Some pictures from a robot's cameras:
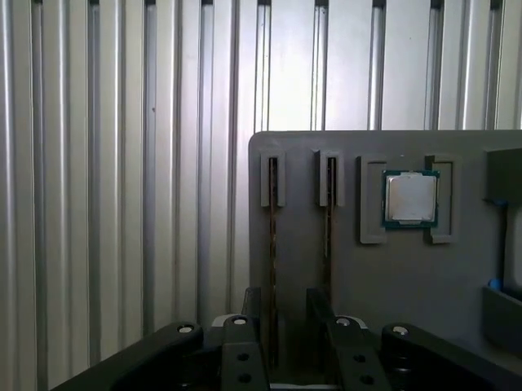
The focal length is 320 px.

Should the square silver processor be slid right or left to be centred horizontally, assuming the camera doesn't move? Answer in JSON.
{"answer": "left"}

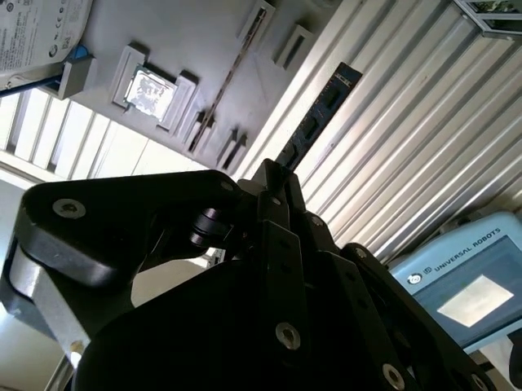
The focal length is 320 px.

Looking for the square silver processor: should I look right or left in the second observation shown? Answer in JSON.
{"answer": "left"}

